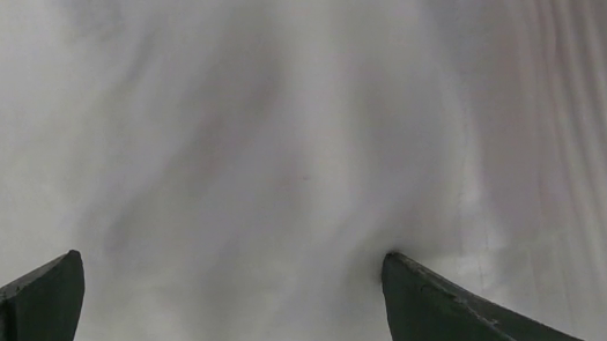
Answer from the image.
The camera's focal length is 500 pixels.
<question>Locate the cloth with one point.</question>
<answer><241, 296></answer>
